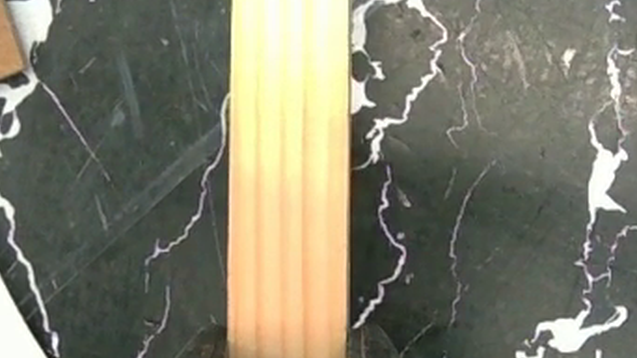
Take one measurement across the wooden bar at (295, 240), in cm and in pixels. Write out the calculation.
Actual size ≈ 1.9 cm
Endpoints: (230, 240), (347, 240)
Size in pixels = 347 - 230 = 117 px
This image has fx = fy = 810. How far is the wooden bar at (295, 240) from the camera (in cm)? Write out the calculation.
Distance = focal length · actual size / size in pixels = 810 · 1.9 / 117 = 13.2 cm
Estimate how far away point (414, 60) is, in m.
0.199
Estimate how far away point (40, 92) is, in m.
0.211
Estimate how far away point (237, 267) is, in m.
0.131
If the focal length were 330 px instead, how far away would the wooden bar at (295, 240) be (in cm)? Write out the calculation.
Distance = focal length · actual size / size in pixels = 330 · 1.9 / 117 = 5.4 cm
